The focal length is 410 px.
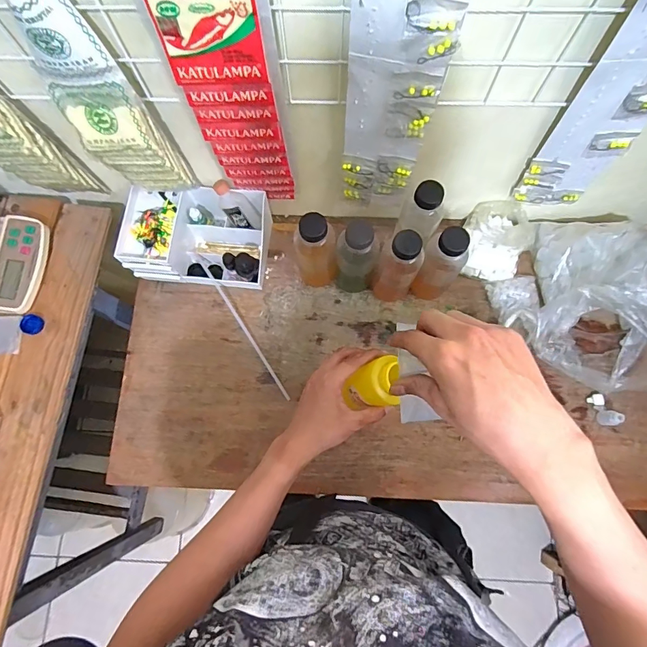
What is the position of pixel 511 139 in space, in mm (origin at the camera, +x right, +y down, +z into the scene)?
(261, -255, 563)

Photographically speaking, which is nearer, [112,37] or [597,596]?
[597,596]

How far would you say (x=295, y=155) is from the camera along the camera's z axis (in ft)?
1.96

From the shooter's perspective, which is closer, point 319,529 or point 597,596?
point 597,596

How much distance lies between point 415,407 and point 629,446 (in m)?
0.50

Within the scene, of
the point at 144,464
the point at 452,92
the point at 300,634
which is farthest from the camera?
the point at 144,464

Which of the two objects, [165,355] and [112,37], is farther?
[165,355]

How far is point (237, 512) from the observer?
0.42 metres

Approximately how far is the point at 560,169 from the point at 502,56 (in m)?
0.22

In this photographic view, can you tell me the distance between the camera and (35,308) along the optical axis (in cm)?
64.4

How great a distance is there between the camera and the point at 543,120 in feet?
1.71

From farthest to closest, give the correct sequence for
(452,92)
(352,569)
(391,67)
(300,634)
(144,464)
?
(144,464), (452,92), (391,67), (352,569), (300,634)

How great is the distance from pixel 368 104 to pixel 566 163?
30.3 cm

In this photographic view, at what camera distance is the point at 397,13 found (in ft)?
1.18

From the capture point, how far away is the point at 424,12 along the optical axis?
0.35 metres

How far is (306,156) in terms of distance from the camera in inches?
23.82

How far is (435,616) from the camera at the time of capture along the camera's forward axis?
11.67 inches

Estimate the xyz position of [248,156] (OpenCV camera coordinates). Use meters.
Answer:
(-0.104, -0.232, 0.564)

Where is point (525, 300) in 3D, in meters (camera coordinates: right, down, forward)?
(0.343, -0.040, 0.690)

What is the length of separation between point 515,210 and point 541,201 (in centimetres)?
4.8

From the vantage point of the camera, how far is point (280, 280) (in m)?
0.74

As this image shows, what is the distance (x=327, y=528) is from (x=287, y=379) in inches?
11.99

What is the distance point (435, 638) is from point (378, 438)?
397 millimetres
